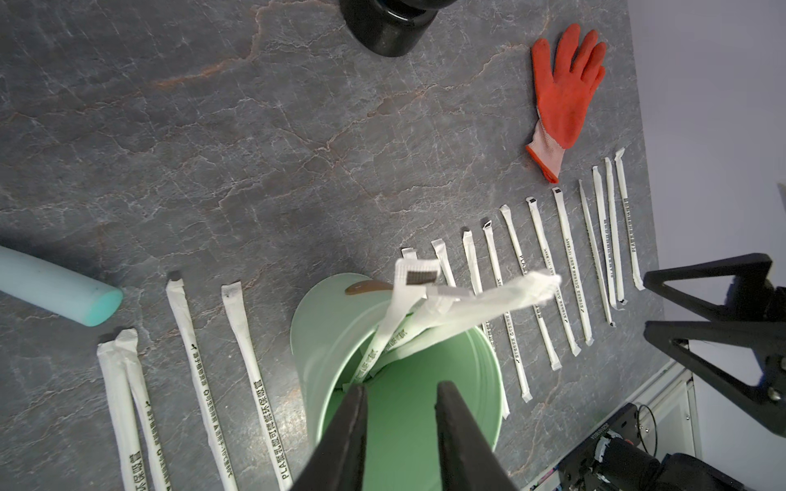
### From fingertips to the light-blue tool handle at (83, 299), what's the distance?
around 215 mm

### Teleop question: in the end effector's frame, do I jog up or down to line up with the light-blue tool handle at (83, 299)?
down

